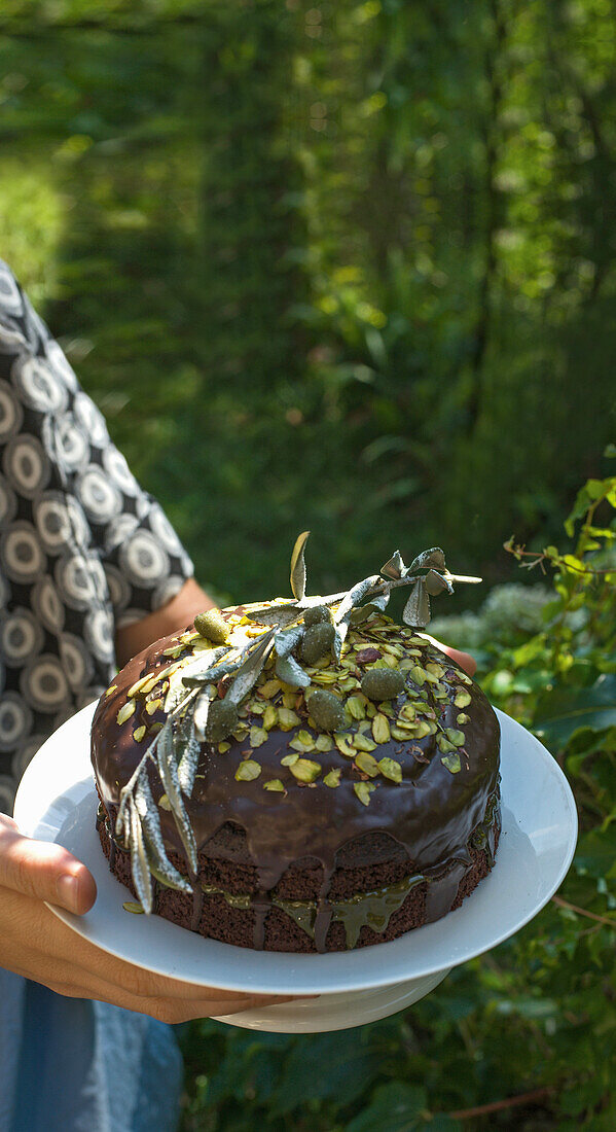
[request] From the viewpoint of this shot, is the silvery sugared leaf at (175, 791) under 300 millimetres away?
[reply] no
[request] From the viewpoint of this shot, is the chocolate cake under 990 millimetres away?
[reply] yes
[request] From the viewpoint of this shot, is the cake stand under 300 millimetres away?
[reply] no
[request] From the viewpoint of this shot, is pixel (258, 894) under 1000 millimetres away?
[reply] yes
